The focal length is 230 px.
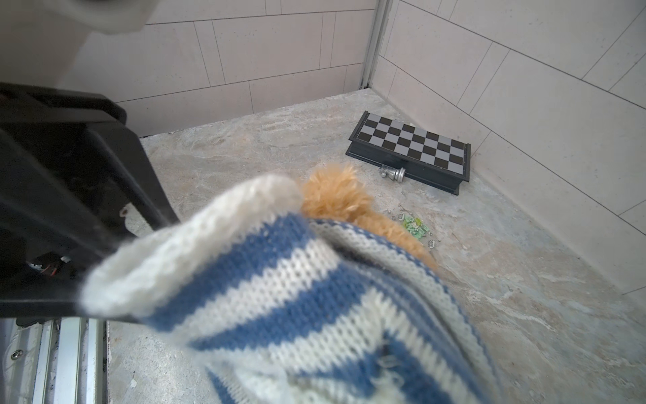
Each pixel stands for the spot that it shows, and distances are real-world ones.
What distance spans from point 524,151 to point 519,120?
0.184 feet

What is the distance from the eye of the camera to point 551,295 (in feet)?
1.177

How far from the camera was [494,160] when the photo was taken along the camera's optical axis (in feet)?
1.635

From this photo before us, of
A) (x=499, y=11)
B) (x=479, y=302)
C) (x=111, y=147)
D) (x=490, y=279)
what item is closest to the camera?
(x=111, y=147)

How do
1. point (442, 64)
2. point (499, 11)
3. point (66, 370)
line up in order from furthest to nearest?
1. point (442, 64)
2. point (499, 11)
3. point (66, 370)

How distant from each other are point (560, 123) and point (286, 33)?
588 mm

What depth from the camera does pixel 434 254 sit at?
0.385 meters

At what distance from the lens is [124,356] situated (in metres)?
0.276

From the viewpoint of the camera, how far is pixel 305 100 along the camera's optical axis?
0.710 meters

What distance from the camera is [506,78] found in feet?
1.432

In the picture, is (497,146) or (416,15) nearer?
(497,146)

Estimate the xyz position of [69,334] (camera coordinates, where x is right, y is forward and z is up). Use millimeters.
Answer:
(-304, 284, -136)

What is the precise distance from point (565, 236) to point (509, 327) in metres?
0.246

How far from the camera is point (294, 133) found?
0.550 meters

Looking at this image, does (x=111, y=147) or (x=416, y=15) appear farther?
(x=416, y=15)

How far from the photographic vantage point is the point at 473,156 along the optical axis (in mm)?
532

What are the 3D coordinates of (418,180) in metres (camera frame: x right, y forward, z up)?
(0.228, 0.483, 0.073)

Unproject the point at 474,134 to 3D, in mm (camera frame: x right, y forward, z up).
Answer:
(372, 516, 177)

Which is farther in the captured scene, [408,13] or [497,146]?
[408,13]

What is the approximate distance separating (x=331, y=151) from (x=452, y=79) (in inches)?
12.58

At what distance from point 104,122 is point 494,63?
24.33 inches

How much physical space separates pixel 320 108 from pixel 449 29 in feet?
1.053

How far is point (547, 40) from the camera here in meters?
0.377
